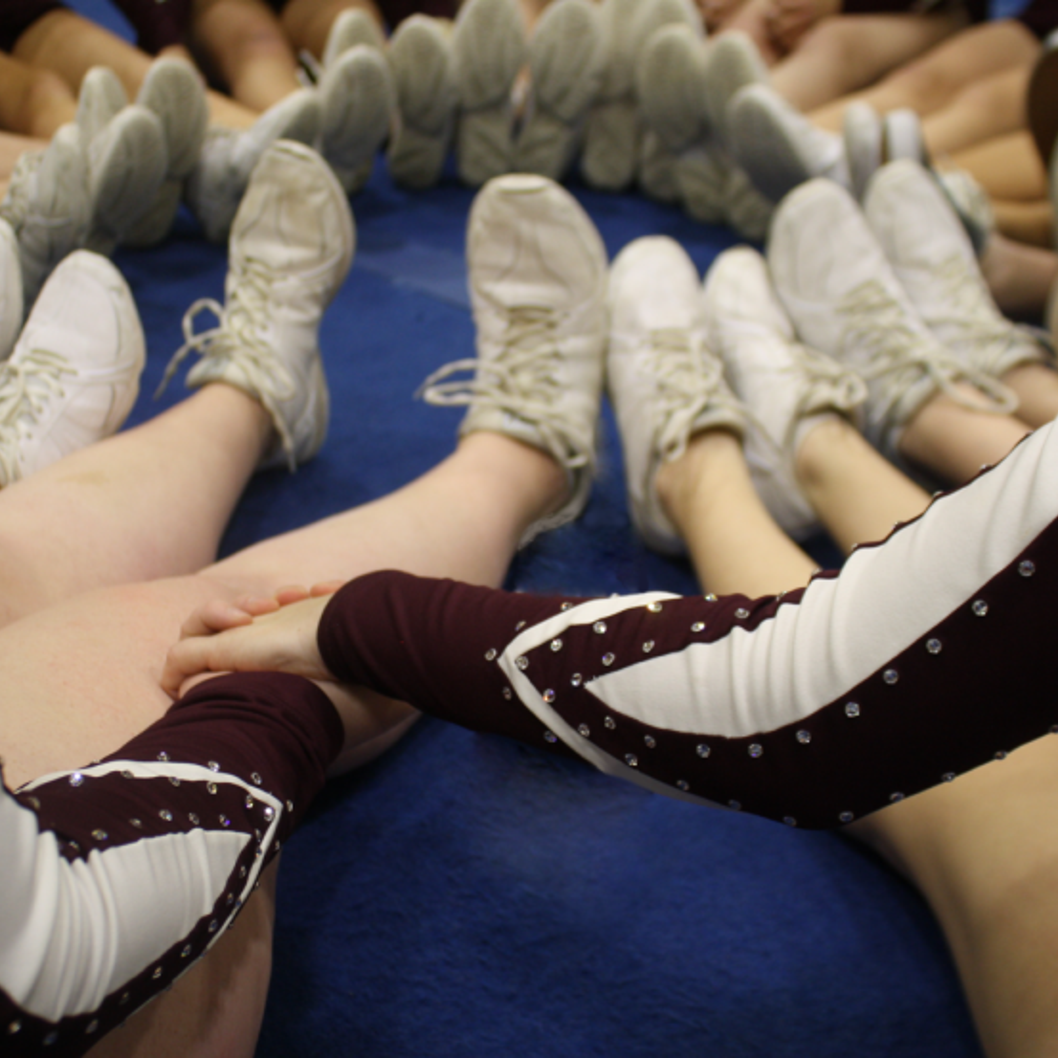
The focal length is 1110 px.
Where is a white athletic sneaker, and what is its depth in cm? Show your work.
Pixel: (534, 328)
Edge pixels: (523, 175), (546, 527)
Size in pixels = √((546 − 523)² + (527 − 175)²) = 353 px
Physical size ≈ 24.0 cm
Depth = focal length × physical size ÷ size in pixels = 1110 × 24.0 ÷ 353 = 75.5 cm
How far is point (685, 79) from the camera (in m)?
1.086
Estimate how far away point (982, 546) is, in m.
0.357
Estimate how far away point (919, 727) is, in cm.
37.1
